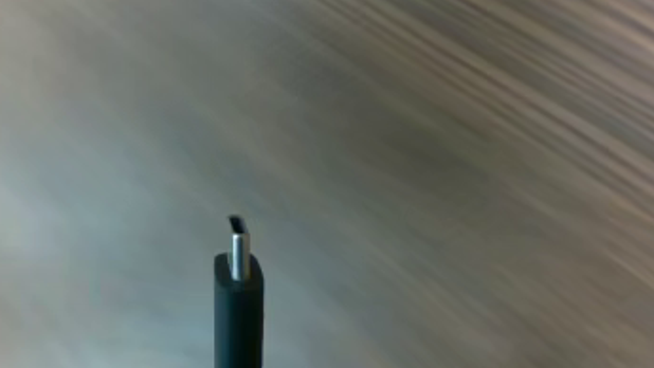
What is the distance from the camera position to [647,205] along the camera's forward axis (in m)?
0.123

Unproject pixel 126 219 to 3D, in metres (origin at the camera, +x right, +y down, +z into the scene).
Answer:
(-0.064, 0.011, 0.187)

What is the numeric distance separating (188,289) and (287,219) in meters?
0.039

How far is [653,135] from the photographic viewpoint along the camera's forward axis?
12.3cm

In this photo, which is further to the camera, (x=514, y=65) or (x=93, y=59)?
(x=93, y=59)

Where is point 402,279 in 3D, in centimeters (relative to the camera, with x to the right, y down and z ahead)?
(1.7, 2.2, 14.4)

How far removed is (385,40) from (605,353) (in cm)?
8.1

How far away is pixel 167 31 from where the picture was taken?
0.598 ft

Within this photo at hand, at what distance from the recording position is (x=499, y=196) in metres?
0.136

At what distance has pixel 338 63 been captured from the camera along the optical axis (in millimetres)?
155

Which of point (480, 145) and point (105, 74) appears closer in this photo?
point (480, 145)

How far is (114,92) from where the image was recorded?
0.192 metres

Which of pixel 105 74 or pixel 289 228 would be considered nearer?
pixel 289 228

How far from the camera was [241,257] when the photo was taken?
93 mm

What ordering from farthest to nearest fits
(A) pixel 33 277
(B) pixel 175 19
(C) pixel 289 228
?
(A) pixel 33 277 > (B) pixel 175 19 > (C) pixel 289 228

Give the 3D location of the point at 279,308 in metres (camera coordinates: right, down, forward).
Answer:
(-0.013, 0.032, 0.159)

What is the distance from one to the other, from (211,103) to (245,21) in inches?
0.96

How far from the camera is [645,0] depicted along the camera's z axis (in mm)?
125

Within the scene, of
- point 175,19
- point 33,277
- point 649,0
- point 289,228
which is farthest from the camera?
point 33,277

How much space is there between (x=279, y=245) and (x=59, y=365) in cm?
9.9

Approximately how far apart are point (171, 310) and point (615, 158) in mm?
120

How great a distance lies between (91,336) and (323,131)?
105 mm

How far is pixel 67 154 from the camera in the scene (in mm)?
202
